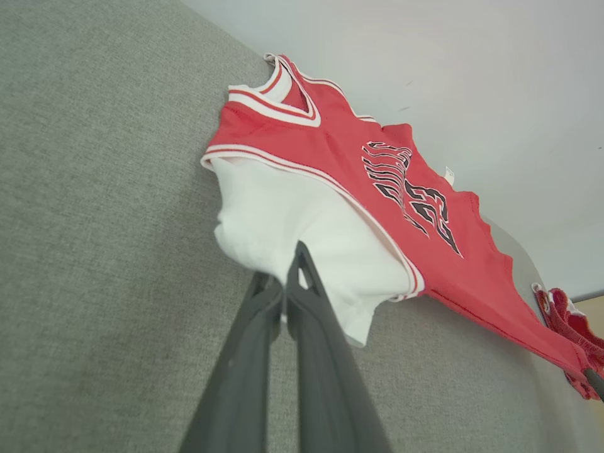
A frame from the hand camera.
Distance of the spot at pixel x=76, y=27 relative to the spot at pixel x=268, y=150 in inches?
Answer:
5
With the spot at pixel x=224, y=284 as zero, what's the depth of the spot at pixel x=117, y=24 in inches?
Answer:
1
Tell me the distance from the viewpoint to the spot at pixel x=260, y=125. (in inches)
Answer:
8
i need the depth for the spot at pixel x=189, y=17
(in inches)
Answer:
9
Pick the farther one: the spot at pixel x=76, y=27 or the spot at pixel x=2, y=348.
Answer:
spot at pixel x=76, y=27
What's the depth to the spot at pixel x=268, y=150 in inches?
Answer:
8
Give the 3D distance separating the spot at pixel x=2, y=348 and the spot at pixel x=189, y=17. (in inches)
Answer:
10
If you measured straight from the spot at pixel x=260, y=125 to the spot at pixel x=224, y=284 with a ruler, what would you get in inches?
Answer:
5
